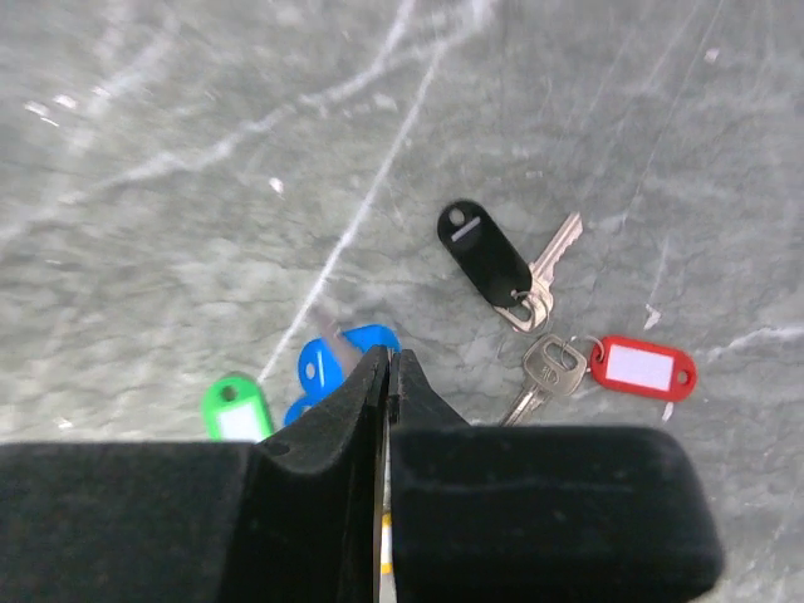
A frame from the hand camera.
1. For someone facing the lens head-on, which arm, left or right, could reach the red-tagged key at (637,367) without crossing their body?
Left.
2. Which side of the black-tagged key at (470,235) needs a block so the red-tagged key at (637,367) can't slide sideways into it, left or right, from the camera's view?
Right.
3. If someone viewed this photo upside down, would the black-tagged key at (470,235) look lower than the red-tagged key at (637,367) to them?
Yes.
